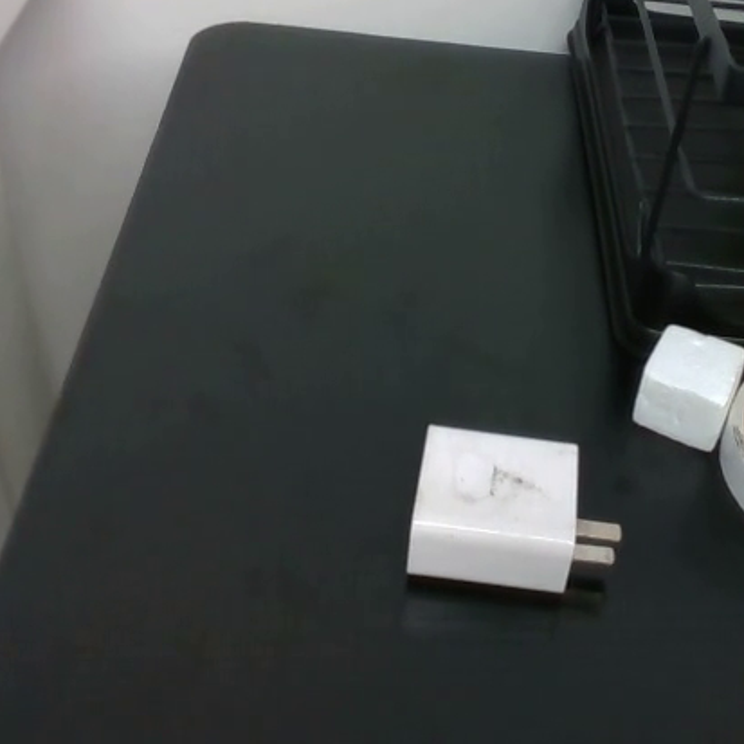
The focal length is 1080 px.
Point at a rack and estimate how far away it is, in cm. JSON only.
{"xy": [683, 253], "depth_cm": 52.2}
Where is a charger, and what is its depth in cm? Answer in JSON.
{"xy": [494, 510], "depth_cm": 35.1}
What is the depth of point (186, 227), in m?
0.505
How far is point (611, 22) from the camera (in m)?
0.697
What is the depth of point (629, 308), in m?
0.479
